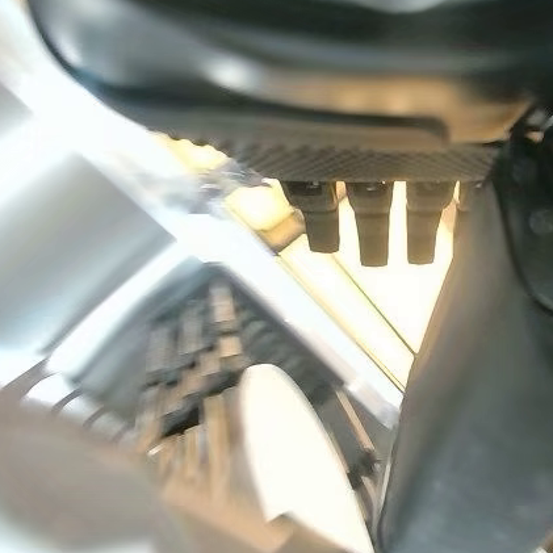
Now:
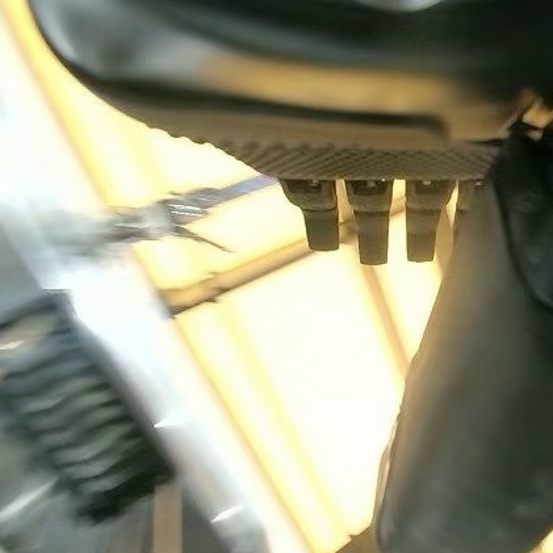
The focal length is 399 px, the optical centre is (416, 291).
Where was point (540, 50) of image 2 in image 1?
on the gripper
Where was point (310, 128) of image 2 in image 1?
on the gripper
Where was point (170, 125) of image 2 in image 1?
on the gripper
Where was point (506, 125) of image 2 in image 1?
on the gripper
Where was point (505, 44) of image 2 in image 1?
on the gripper
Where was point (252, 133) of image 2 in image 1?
on the gripper
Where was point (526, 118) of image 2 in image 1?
on the gripper
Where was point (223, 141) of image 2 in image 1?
on the gripper
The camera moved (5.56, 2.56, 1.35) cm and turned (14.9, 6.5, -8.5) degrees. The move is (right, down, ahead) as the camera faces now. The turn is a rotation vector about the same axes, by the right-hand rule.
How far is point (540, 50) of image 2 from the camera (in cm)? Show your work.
In image 1: it moves with the camera, so can't triangulate
Depth: about 5.0 cm
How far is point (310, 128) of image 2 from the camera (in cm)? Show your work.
In image 1: it moves with the camera, so can't triangulate
Depth: about 6.2 cm
